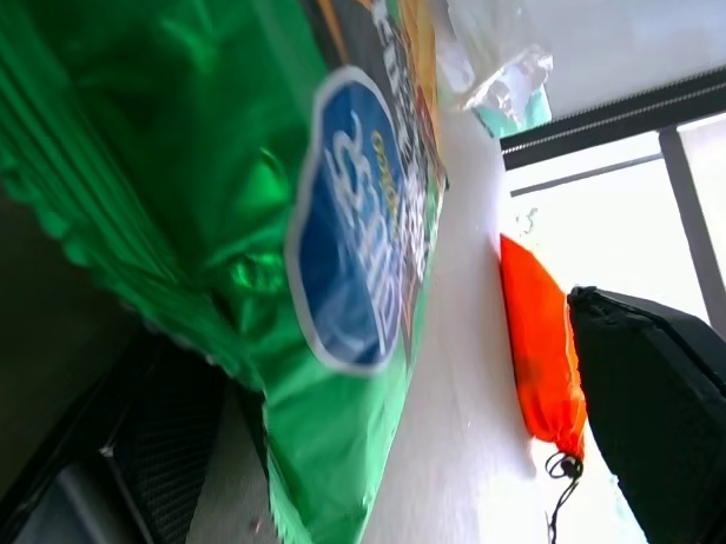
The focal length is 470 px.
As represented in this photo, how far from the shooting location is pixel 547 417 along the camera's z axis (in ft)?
1.09

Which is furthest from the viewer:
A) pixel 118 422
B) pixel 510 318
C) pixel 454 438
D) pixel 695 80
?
pixel 695 80

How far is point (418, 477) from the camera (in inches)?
6.60

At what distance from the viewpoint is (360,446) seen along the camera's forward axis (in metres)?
0.08

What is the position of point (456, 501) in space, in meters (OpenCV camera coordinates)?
(0.040, 0.098, 0.199)

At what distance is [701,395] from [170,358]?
0.07m

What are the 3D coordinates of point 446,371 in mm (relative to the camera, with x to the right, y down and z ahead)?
(40, 48, 224)

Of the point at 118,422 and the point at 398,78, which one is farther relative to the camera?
the point at 398,78

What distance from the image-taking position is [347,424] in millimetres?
74

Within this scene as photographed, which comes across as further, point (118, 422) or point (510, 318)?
point (510, 318)

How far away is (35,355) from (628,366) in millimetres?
90

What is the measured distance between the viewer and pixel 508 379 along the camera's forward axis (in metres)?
0.33

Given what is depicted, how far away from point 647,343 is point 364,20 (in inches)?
2.96

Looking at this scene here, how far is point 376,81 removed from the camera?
0.09 m

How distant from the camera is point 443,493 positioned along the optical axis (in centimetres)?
18.8

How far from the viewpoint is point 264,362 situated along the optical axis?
64mm
